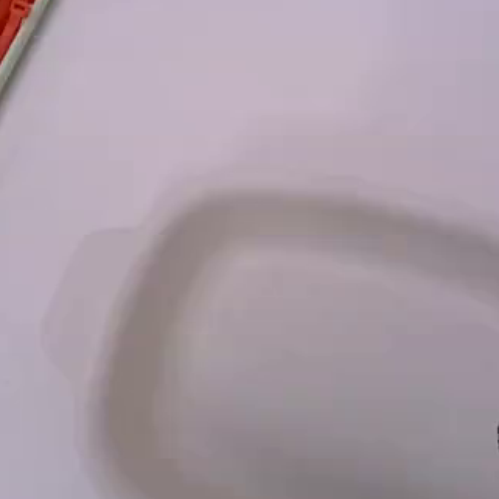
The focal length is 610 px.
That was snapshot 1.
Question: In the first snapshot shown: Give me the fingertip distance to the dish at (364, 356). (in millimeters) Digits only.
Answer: 172

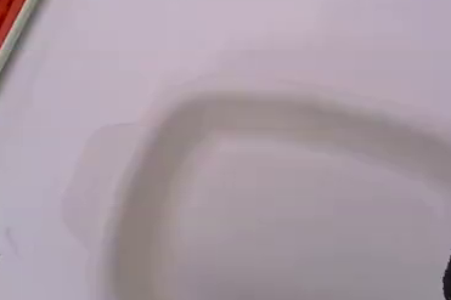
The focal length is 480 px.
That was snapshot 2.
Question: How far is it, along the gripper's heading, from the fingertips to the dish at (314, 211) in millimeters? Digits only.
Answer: 133

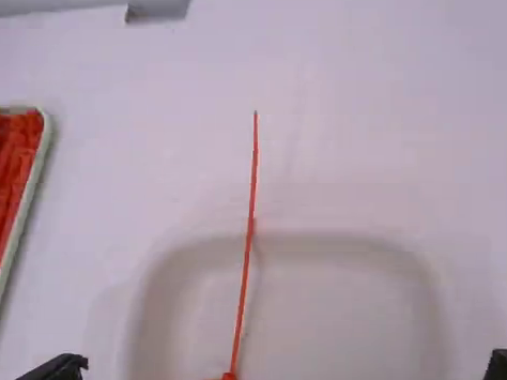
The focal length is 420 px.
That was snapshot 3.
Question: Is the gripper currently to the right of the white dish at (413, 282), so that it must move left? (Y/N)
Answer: N

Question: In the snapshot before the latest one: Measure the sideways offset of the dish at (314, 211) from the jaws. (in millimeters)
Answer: 50 to the right

